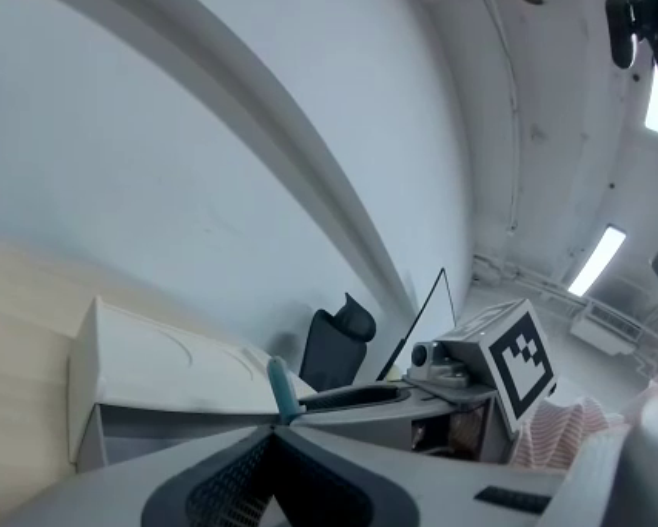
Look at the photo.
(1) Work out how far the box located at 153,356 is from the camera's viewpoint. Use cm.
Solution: Roughly 16.1 centimetres.
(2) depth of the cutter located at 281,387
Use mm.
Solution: About 134 millimetres.
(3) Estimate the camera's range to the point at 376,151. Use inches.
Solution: 41.2 inches.
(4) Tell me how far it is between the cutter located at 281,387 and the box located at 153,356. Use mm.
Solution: approx 133 millimetres
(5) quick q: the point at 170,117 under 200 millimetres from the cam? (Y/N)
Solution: N.
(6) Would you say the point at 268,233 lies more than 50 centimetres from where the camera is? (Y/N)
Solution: Y.
